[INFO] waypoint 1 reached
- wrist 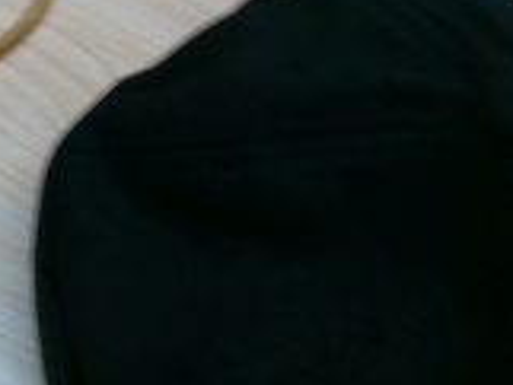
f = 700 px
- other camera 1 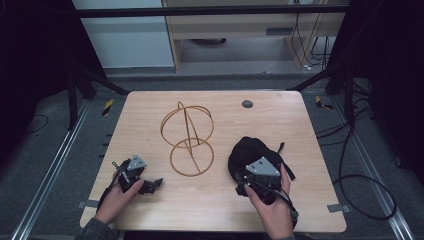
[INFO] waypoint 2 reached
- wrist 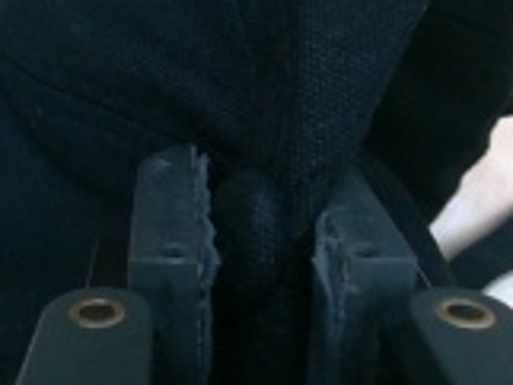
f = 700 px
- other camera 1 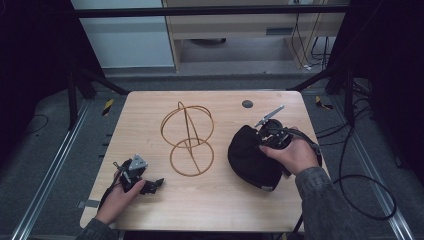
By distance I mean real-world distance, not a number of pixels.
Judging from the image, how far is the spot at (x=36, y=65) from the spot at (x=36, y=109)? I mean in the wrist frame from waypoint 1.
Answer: 0.8 in
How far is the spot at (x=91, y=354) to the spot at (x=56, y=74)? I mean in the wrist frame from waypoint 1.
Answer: 4.6 in
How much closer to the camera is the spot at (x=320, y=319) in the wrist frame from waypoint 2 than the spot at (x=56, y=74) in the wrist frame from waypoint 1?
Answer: 6.3 in
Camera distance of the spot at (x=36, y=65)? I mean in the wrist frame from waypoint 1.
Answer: 9.7 in
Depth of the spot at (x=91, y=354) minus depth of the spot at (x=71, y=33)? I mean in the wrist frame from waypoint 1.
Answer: -3.5 in
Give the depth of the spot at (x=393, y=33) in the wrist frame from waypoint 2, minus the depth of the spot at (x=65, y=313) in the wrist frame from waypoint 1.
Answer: -3.2 in
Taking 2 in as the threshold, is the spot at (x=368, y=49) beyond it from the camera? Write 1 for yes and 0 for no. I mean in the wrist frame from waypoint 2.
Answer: 1
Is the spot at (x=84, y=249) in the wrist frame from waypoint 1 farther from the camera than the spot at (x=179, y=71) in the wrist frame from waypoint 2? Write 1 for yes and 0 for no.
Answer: 1
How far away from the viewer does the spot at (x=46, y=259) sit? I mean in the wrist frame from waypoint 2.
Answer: 5.4 in
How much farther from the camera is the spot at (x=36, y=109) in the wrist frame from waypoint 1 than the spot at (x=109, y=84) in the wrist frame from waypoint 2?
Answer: 4.5 in
